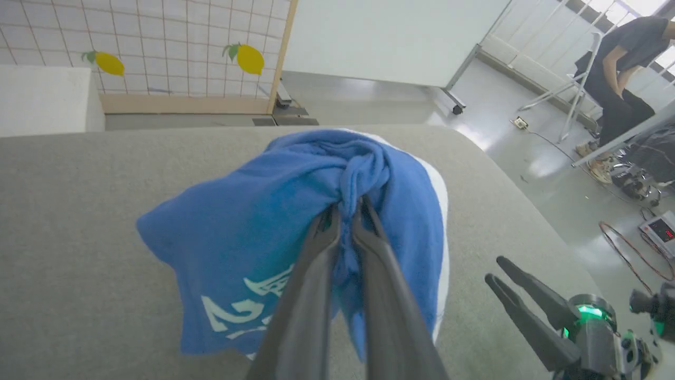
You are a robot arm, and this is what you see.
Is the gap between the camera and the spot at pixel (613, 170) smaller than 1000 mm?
no
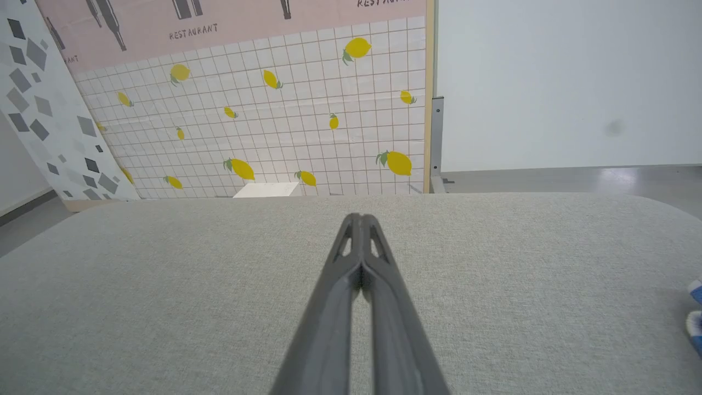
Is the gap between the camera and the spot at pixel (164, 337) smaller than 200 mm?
no
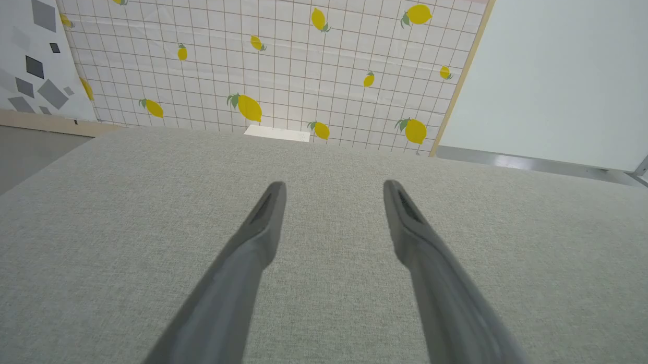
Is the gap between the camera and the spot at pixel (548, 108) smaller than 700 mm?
no
